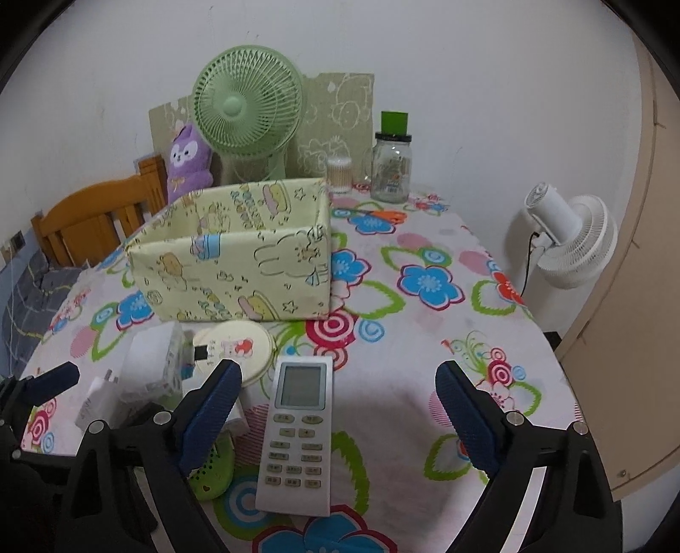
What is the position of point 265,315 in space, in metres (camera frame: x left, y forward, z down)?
(0.068, 0.239, 0.022)

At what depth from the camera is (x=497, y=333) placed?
0.762ft

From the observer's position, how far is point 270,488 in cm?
11.8

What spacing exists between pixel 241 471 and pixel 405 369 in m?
0.152

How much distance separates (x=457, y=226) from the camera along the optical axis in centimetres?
42.3

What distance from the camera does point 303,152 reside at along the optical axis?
56.5cm

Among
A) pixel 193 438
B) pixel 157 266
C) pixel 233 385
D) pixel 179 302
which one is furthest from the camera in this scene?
pixel 179 302

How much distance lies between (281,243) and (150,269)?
0.133 m

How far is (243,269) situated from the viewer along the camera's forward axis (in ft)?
0.664

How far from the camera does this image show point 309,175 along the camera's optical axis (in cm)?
60.2

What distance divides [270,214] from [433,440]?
308 millimetres

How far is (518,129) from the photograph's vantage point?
473 millimetres

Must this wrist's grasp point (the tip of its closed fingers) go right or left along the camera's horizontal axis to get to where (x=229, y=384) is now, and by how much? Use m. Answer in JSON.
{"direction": "left", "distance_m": 0.047}

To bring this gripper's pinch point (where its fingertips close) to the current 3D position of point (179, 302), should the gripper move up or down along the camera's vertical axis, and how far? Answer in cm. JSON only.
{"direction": "up", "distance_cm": 2.6}

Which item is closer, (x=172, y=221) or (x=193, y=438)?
(x=193, y=438)

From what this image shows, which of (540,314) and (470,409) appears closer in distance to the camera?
(470,409)

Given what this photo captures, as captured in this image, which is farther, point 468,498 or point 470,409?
point 468,498

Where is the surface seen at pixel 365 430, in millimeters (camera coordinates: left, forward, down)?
(-19, 168, 99)

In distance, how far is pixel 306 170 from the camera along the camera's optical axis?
59.5 centimetres

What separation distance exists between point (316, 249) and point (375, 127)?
489mm

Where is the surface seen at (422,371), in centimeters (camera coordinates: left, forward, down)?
(-7.1, 20.5, 6.7)

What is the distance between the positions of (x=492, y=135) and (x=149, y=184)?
0.928 m

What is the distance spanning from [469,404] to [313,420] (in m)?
0.109

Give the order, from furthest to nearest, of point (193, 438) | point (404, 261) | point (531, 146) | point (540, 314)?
point (540, 314), point (531, 146), point (404, 261), point (193, 438)

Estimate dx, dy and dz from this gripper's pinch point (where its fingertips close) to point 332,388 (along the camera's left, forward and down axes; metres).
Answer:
(0.005, 0.067, 0.039)

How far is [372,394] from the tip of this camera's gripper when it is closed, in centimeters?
8.0

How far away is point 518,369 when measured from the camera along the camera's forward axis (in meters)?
0.196
